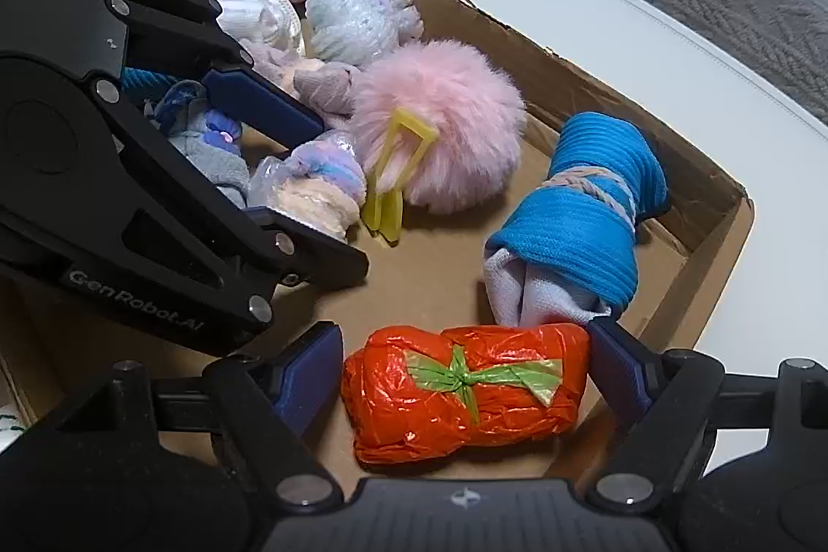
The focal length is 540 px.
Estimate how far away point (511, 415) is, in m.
0.138
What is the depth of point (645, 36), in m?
0.350
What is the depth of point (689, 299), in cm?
16.0
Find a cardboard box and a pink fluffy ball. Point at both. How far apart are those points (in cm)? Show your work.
Cardboard box: at (52, 342), depth ~ 15.0 cm
Pink fluffy ball: at (445, 82), depth ~ 18.7 cm
Difference across the image ~ 17.0 cm
Depth difference = 18.7 - 15.0 = 3.7 cm
Distance = sqrt(difference across the image**2 + depth difference**2) = sqrt(17.0**2 + 3.7**2) = 17.4 cm
